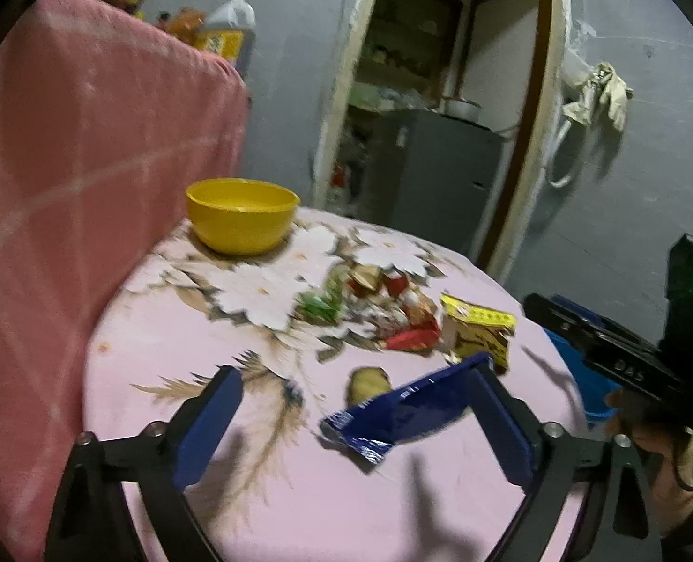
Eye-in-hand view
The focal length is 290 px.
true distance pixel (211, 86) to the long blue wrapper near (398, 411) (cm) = 42.9
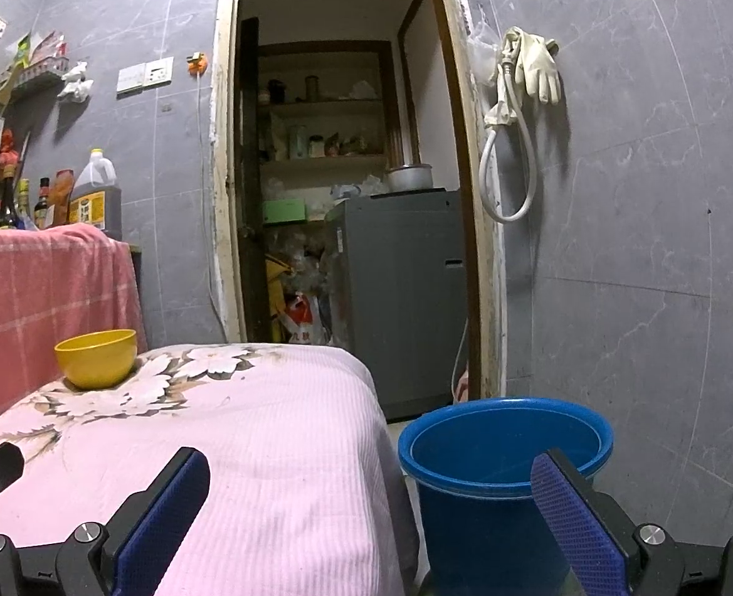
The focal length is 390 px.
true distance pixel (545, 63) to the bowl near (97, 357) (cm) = 106.3
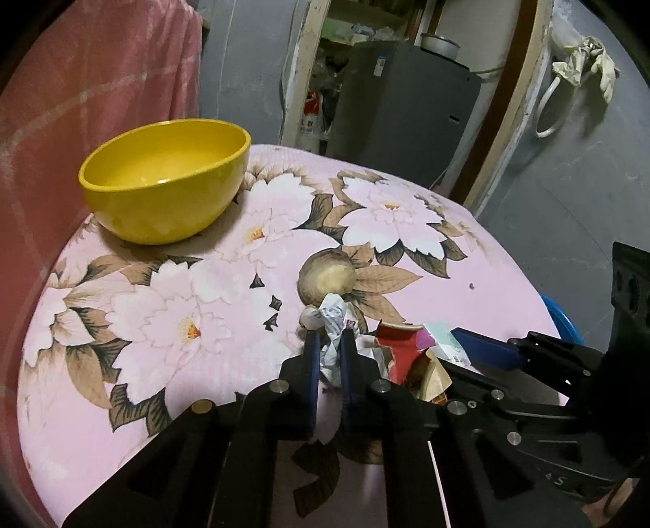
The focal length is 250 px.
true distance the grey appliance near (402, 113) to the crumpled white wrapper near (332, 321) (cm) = 103.7
